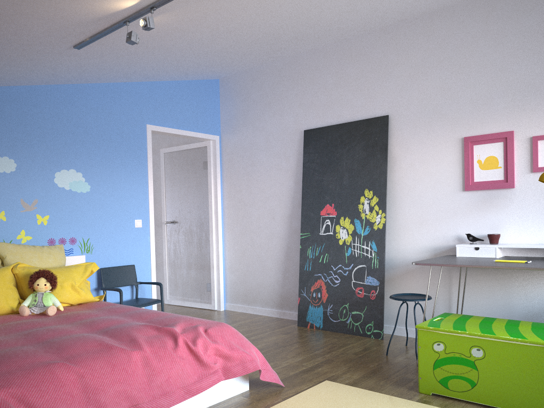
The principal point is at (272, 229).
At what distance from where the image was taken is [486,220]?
3.78 metres

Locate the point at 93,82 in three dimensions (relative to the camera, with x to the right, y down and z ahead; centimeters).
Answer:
(-168, -140, 444)

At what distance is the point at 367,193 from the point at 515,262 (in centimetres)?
151

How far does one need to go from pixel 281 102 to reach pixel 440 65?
1.74 meters

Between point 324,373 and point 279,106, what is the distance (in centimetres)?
301

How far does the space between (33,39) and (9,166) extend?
153cm

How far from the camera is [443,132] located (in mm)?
3979

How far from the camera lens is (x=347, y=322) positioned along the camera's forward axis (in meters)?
4.41

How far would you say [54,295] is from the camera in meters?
3.48

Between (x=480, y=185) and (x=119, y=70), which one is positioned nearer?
(x=480, y=185)

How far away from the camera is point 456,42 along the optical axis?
3.89 metres

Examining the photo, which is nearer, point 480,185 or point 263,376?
point 263,376

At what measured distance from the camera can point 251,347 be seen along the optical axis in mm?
2925

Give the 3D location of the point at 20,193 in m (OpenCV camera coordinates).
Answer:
(-2.14, -0.31, 3.99)

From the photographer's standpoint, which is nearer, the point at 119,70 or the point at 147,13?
the point at 147,13

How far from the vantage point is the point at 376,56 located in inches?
172

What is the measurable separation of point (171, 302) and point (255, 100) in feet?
9.24

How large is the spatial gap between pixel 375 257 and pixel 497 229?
103 centimetres

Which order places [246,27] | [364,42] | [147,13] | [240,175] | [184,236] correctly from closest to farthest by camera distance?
[147,13], [246,27], [364,42], [240,175], [184,236]

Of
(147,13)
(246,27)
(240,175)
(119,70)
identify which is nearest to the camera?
(147,13)

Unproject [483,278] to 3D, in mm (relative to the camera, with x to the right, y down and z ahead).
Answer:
(1714, 395, 3808)

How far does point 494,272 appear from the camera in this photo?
148 inches

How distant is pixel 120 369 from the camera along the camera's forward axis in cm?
233
